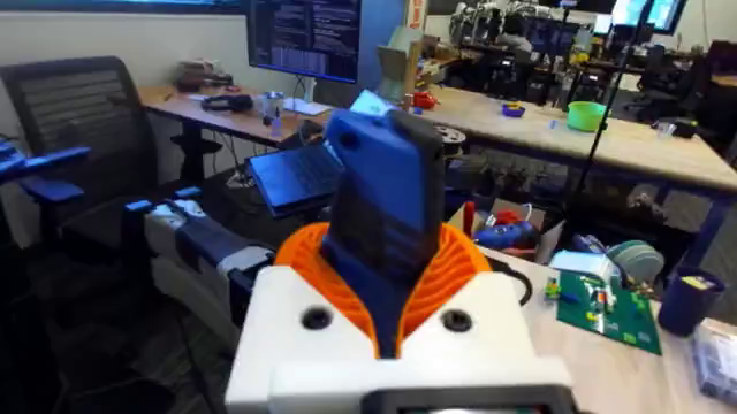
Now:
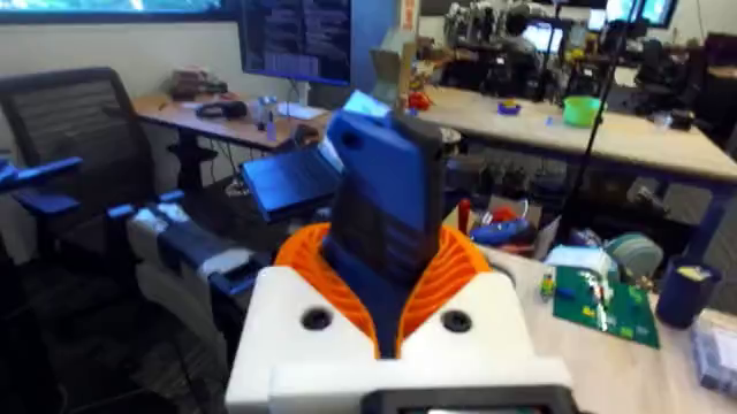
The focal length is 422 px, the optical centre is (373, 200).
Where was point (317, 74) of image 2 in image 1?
[324, 70]
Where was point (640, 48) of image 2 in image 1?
[644, 53]
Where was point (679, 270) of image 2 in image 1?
[683, 279]
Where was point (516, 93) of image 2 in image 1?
[520, 95]
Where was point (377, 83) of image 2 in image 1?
[383, 81]
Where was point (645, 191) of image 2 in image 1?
[645, 197]
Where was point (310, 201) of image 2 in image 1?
[317, 199]
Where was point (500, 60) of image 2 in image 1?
[505, 61]
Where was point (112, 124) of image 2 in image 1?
[117, 114]
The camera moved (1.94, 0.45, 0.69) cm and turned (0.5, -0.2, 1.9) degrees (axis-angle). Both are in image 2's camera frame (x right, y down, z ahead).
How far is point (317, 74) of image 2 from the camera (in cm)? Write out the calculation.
Match in image 1: (324, 70)
Lens distortion: small
With the camera's turn undone = (324, 70) rotated by (-0.5, 0.2, -1.9) degrees = (321, 76)
Parallax in x = 321 − 317 = 4 px, too small to triangulate
Estimated depth ≈ 194.5 cm
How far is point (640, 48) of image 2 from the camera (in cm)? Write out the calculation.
Match in image 1: (644, 53)
Lens distortion: small
With the camera's turn undone = (644, 53) rotated by (-0.5, 0.2, -1.9) degrees = (640, 48)
Parallax in x = 640 − 640 = 0 px, too small to triangulate
Estimated depth ≈ 646.9 cm
